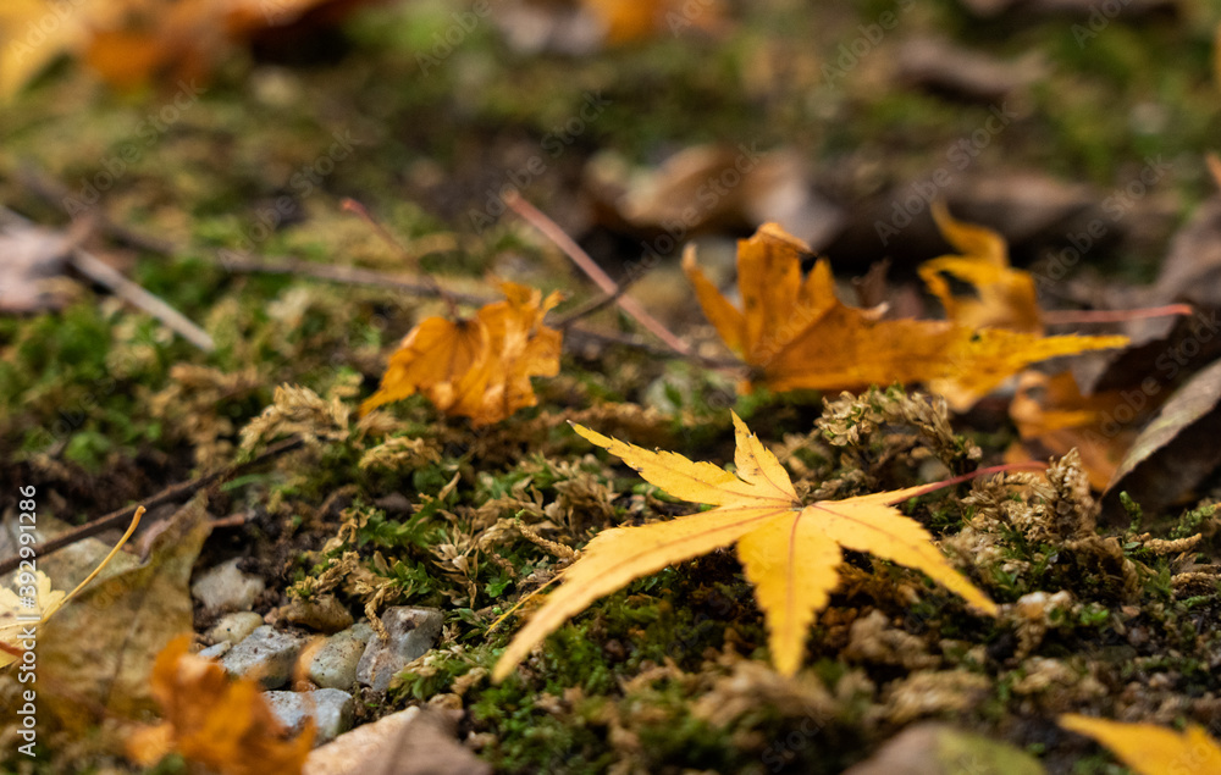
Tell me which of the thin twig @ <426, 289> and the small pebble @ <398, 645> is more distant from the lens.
The thin twig.
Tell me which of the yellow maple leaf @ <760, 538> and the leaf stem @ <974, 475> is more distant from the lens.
The leaf stem.
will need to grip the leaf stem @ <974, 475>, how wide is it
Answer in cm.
0.1 cm.
